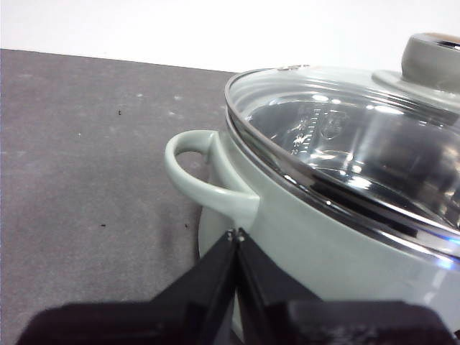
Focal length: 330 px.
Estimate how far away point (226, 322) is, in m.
0.106
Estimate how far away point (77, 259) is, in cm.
25.9
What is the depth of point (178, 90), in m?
0.614
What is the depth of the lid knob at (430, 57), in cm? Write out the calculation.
True span ≈ 3.1 cm
Endpoints: (430, 33), (430, 87)
Apparent span = 87 − 33 = 54 px
Distance = focal length × true span / apparent span = 330 × 3.1 / 54 = 18.9 cm
